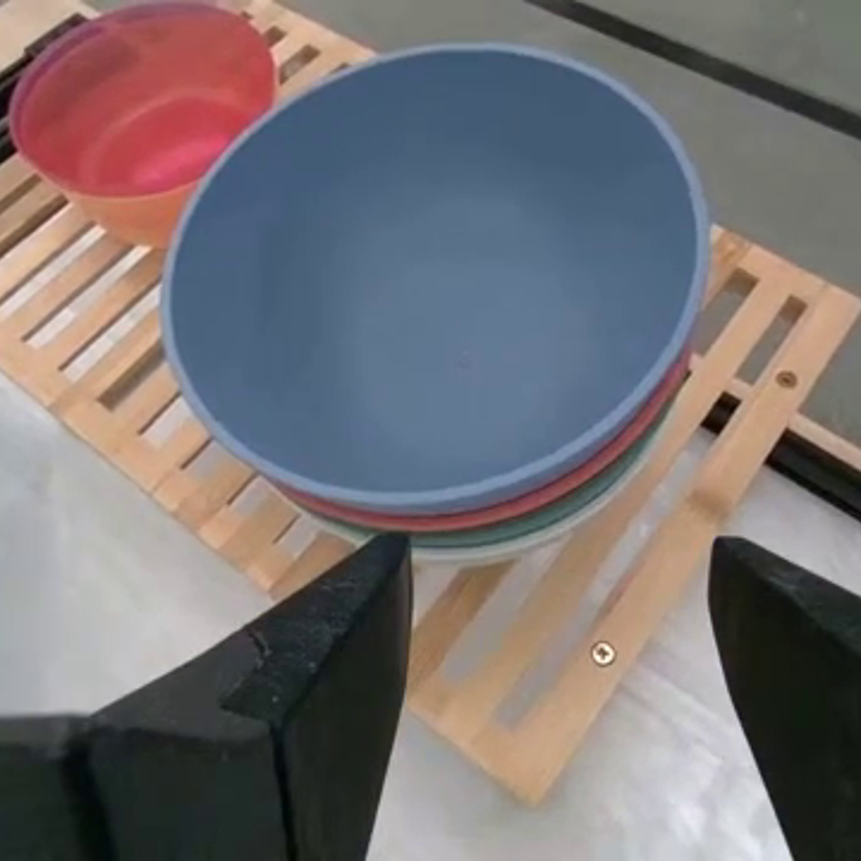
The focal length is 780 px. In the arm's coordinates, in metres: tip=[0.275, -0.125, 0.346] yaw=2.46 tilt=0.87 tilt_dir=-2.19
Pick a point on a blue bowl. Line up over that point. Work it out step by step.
Blue bowl: pixel (434, 264)
Where the gripper would land: (565, 750)
Offset right in the image ~ -0.039 m
Offset up in the image ~ 0.147 m
Image right, in the arm's axes = (cos(yaw), sin(yaw)) = (cos(2.46), sin(2.46)) = (-0.777, 0.630)
Image up, in the arm's axes = (-sin(yaw), cos(yaw)) = (-0.630, -0.777)
Move = offset right * image right + offset up * image up = -0.039 * (-0.777, 0.630) + 0.147 * (-0.630, -0.777) = (-0.062, -0.139) m
New position = tip + move = (0.275, -0.125) + (-0.062, -0.139) = (0.213, -0.264) m
Distance to move = sqrt((-0.062)**2 + (-0.139)**2) = 0.152 m
Lined up already (within 0.02 m)? 0.152 >= 0.02, so no
